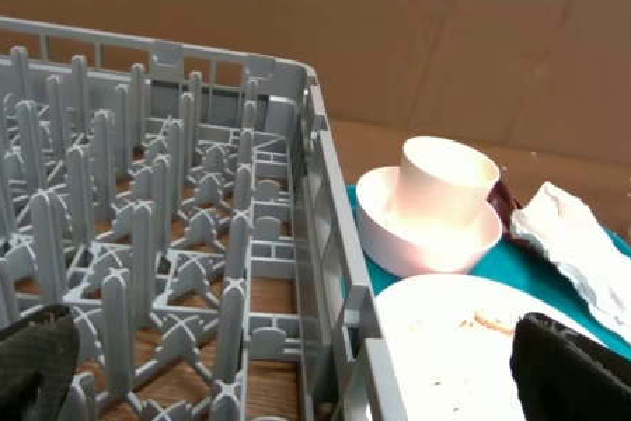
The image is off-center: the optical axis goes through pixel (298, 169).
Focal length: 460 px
Provide the 3D position vector of the white cup in the camera's frame, axes x right, y down, z forward, in m.
(0.122, -0.009, 0.372)
